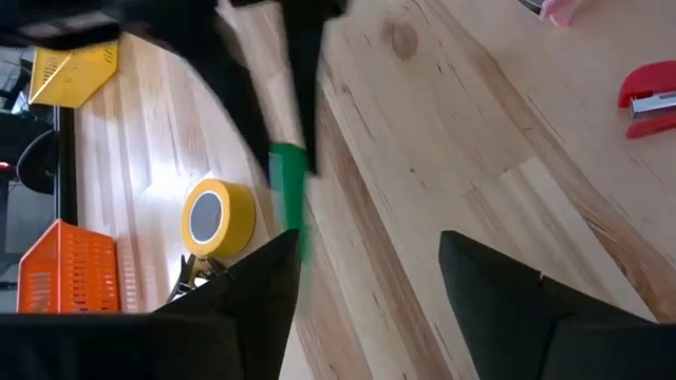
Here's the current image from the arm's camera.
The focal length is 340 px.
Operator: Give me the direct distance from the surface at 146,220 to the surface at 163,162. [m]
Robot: Around 0.065 m, point to point.
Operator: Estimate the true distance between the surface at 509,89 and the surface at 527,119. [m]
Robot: Around 0.020 m, point to point.
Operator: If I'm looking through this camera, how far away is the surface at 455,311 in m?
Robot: Maybe 0.096 m.
